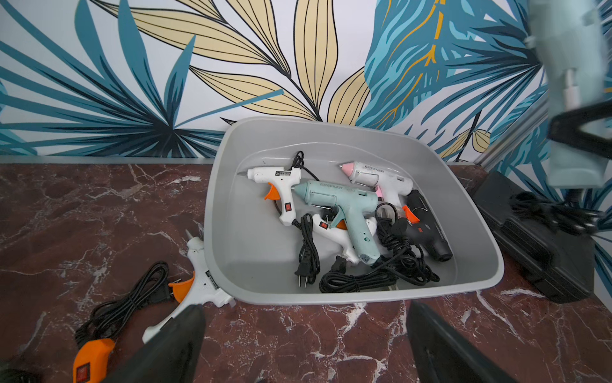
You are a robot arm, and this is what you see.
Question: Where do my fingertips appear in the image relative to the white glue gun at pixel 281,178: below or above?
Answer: below

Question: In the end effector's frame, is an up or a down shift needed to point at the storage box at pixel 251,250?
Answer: down

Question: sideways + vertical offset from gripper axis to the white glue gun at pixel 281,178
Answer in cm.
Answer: left: 4.4 / down: 7.6

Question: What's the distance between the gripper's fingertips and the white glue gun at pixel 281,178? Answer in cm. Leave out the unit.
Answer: 31.9

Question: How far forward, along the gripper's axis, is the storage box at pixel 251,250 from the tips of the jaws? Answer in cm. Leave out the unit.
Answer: 20.8

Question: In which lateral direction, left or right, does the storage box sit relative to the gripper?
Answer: left

